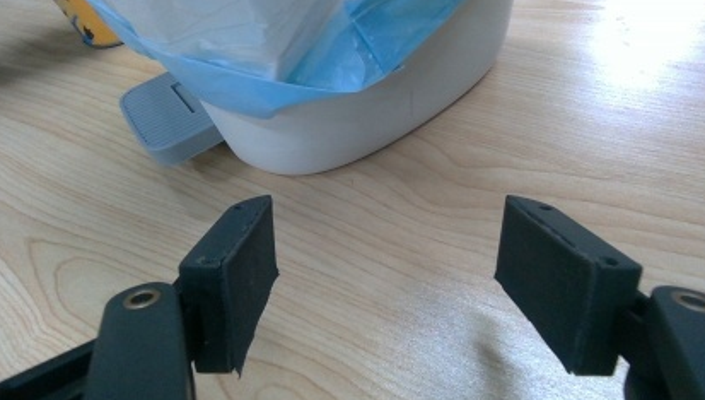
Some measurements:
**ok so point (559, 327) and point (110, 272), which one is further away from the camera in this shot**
Point (110, 272)

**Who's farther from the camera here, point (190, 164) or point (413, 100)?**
Point (190, 164)

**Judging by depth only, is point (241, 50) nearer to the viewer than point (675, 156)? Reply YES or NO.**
YES

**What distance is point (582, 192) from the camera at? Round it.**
Approximately 0.15 m

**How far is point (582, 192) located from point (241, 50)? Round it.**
Approximately 0.14 m

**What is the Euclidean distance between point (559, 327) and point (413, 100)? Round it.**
Approximately 0.12 m

